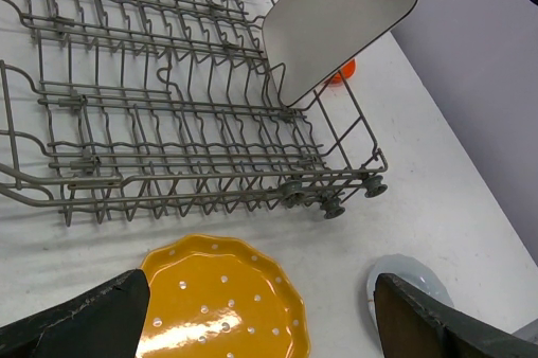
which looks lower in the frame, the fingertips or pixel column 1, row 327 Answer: Pixel column 1, row 327.
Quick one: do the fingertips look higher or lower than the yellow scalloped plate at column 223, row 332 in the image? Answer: Higher.
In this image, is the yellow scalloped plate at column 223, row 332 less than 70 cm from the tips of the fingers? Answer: Yes.
